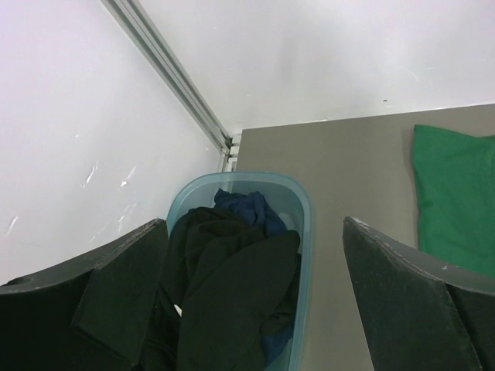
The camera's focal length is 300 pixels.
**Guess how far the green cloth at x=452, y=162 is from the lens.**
~46.1 centimeters

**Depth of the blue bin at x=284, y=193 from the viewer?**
~49.5 centimeters

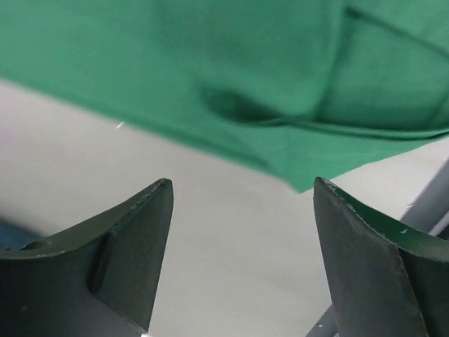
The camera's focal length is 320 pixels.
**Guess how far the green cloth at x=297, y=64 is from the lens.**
~18.6 centimeters

